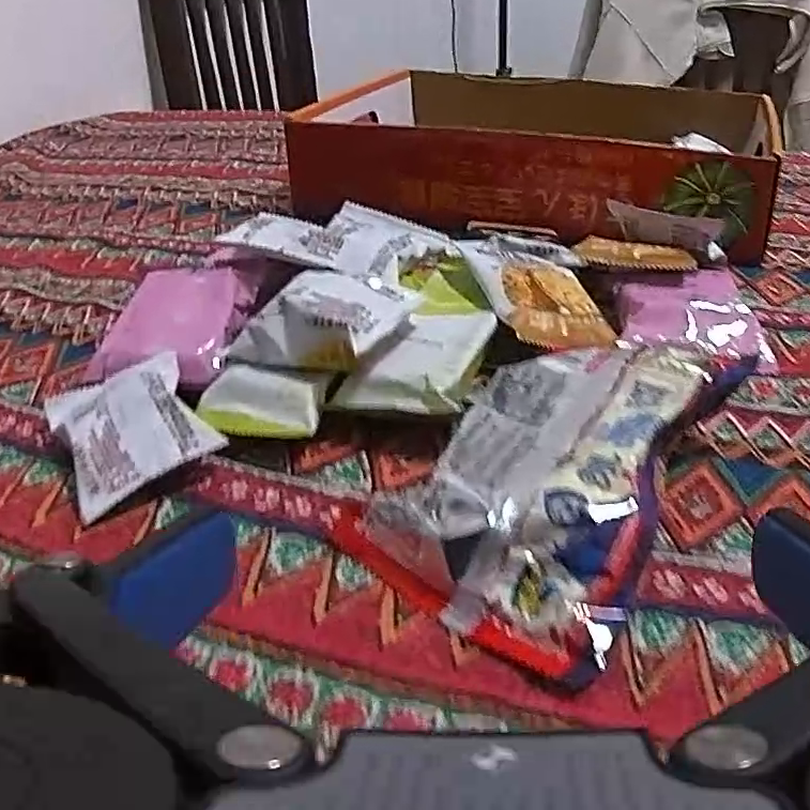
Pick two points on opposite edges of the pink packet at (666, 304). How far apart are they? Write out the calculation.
Actual size ≈ 7.0 cm
Endpoints: (615, 295), (759, 323)
Apparent size = √((759 - 615)² + (323 - 295)²) = 147 px
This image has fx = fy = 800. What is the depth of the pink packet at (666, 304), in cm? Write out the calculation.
Distance from the camera = focal length × actual size / apparent size = 800 × 7.0 / 147 = 38.1 cm
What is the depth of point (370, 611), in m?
0.220
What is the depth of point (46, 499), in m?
0.255
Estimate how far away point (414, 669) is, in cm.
20.0
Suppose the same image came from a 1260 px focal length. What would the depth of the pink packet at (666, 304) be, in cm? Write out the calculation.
Distance from the camera = focal length × actual size / apparent size = 1260 × 7.0 / 147 = 60.0 cm
